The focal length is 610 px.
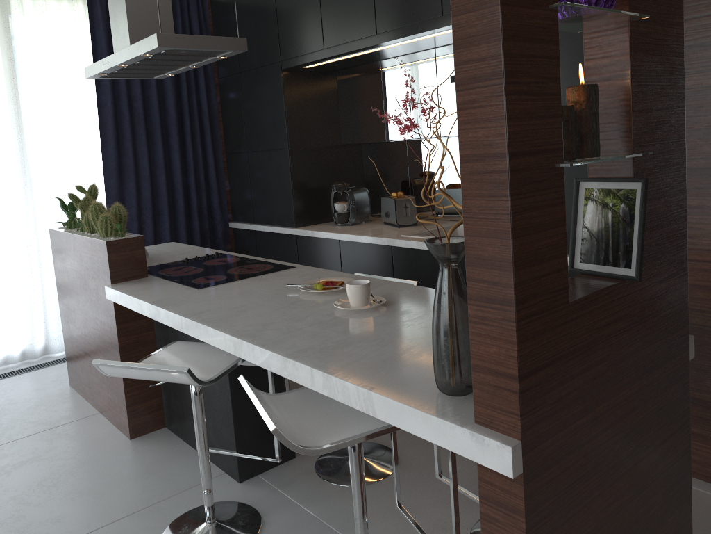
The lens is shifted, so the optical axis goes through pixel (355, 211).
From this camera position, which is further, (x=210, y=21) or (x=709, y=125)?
(x=210, y=21)

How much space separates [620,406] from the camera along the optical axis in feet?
4.44

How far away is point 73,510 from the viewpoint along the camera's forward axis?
7.79 ft

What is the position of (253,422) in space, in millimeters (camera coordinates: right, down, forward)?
(-418, 857, 2503)

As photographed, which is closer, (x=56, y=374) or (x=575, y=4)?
(x=575, y=4)

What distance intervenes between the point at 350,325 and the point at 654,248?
90 centimetres

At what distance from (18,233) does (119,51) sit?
1.89m

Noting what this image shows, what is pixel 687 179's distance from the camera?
2.15 metres

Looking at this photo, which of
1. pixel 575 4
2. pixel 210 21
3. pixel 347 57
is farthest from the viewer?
pixel 210 21

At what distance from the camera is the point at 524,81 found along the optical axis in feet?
3.56

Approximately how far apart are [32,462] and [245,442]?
3.56 ft

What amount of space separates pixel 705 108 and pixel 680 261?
2.70 feet

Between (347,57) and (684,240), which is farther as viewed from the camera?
(347,57)

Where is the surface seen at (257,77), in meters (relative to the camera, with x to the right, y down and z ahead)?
(-0.72, -0.98, 4.49)

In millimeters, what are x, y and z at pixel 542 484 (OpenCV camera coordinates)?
(356, 519, 1168)

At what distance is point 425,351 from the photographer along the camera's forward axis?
1.63 meters

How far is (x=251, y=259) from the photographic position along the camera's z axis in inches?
126

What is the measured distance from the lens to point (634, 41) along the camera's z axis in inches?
52.5

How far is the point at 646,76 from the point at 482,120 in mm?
533

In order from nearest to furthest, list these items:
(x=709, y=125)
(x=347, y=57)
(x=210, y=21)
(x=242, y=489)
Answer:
(x=709, y=125), (x=242, y=489), (x=347, y=57), (x=210, y=21)

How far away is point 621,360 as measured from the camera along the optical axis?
4.43 feet

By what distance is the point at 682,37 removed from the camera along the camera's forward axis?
1488mm

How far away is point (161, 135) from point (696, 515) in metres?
4.04
